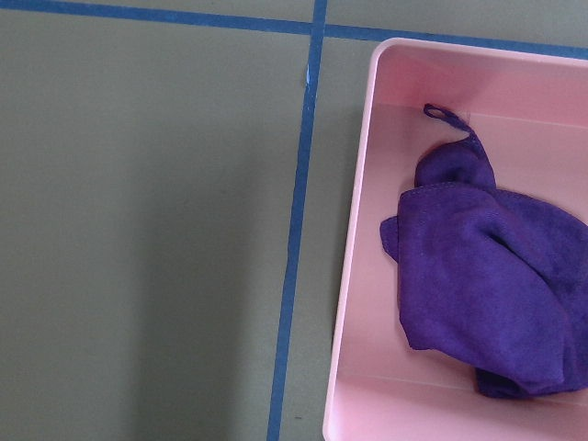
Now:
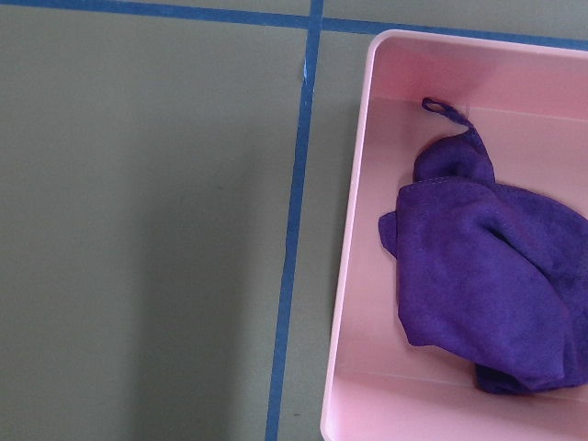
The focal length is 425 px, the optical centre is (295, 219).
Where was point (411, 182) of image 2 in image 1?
[412, 187]
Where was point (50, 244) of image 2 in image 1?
[54, 247]
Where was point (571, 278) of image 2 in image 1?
[570, 284]
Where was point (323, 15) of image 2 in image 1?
[326, 21]
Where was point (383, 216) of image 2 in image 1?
[385, 220]
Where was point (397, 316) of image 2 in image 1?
[398, 320]
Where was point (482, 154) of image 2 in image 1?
[483, 160]
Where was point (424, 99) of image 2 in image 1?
[426, 105]
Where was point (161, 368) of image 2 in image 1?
[163, 371]
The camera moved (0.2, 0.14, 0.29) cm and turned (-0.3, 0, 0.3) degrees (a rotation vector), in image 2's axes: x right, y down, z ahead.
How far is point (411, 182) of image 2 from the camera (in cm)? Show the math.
In image 1: (412, 187)
Lens distortion: small
Without the rotation = (412, 187) rotated by (0.3, 0, -0.3) degrees = (412, 184)
Shift in y = 184 − 182 = 2 px, too small to triangulate
Estimated depth ≈ 34.5 cm
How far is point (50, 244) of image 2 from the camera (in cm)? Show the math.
In image 1: (54, 247)
Lens distortion: small
Without the rotation = (54, 247) rotated by (0.3, 0, -0.3) degrees = (54, 246)
Shift in x = 54 − 50 = 4 px, too small to triangulate
Estimated depth ≈ 35.9 cm
